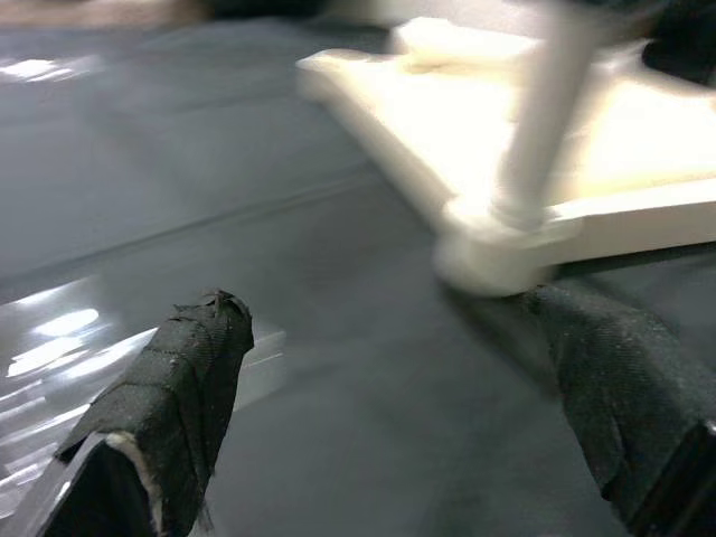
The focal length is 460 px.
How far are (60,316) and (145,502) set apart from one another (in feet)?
0.595

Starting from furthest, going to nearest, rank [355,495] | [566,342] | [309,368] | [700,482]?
[309,368], [355,495], [566,342], [700,482]

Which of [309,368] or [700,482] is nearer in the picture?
[700,482]

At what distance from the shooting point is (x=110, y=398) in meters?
0.064

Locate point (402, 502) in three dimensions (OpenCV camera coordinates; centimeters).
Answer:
(1.5, 7.8, 14.9)

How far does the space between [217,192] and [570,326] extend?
27.8cm

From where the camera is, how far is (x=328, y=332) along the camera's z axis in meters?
0.213

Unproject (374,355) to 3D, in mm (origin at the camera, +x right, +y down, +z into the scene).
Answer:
(7, 39, 204)

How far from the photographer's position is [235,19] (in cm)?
83.7

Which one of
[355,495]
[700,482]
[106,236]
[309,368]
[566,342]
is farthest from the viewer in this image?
[106,236]

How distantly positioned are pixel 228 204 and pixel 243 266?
0.075 m

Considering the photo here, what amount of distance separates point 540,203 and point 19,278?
0.259 m

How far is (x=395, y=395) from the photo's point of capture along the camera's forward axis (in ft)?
0.612

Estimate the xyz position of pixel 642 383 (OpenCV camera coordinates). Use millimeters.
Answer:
(44, 18, 68)

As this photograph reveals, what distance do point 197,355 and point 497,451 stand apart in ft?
0.440

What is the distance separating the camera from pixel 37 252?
248mm

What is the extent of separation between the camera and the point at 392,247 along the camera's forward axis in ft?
0.909

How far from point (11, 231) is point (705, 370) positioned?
0.327 meters

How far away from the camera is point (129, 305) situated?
21.6 centimetres

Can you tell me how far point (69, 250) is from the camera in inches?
9.91

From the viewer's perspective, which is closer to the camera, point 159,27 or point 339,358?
point 339,358

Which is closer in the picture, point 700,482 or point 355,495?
point 700,482

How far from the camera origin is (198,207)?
0.988ft
